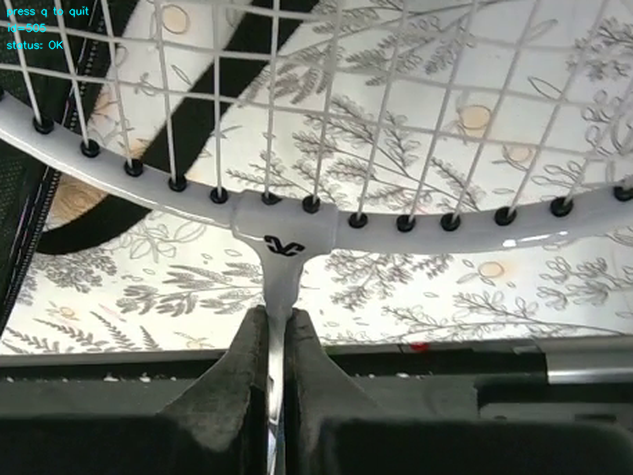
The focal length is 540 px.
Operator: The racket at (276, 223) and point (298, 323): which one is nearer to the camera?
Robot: The racket at (276, 223)
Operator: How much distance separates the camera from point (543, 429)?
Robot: ~3.3 cm
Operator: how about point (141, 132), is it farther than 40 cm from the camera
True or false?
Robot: False
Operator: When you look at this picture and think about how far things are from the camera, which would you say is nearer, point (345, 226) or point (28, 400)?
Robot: Point (345, 226)
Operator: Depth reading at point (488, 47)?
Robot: ~16.1 cm
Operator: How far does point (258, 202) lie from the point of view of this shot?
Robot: ~11.0 cm
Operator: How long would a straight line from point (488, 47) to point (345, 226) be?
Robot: ~8.4 cm
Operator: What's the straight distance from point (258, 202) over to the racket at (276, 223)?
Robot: ~0.6 cm
